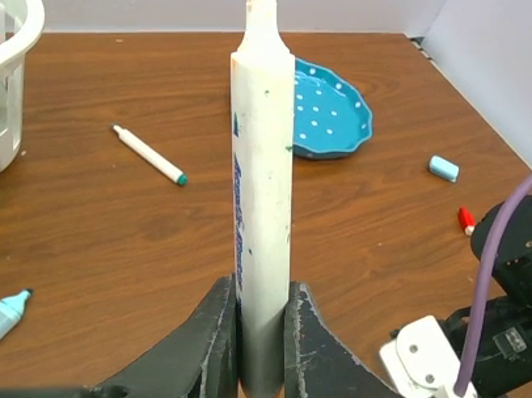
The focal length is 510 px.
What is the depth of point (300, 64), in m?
0.748
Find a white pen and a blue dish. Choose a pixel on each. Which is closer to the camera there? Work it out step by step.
White pen: pixel (174, 174), depth ≈ 55.1 cm
Blue dish: pixel (332, 111), depth ≈ 71.9 cm
Compare the depths: 55.1 < 71.9
Answer: white pen
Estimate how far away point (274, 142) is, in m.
0.098
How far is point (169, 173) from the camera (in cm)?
55.1
